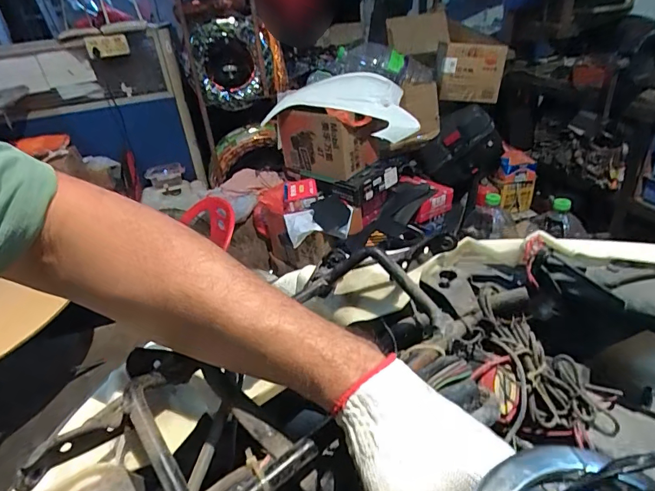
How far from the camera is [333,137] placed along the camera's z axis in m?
1.807

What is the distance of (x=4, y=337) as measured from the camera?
1.144 metres

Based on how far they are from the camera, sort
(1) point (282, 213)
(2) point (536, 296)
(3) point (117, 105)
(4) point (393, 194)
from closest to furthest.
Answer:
(2) point (536, 296), (1) point (282, 213), (4) point (393, 194), (3) point (117, 105)

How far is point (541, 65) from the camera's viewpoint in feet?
8.207

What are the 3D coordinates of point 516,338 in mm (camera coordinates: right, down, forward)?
(166, 82, 375)

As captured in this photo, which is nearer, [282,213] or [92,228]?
[92,228]

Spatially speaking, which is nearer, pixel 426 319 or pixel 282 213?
pixel 426 319

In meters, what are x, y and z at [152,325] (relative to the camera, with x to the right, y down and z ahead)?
(-0.119, 0.055, 0.291)

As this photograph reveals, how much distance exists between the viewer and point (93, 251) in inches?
10.82

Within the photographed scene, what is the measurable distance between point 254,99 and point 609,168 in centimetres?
180.3

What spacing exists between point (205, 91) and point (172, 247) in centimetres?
225.5

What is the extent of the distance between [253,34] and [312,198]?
3.419 feet

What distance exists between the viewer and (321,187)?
1950mm

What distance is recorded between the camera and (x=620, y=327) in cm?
37.6

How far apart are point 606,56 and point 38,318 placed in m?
2.417

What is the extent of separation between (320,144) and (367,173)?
0.809ft

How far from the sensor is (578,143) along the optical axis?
7.023 feet

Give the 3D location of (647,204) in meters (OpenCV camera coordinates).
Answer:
(1.384, -0.179, 1.846)

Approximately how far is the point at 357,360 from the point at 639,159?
210.4 centimetres

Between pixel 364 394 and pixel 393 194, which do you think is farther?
pixel 393 194

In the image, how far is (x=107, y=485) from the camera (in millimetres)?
251

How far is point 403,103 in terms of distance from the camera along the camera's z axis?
201.9 cm

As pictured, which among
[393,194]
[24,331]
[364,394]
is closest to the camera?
[364,394]
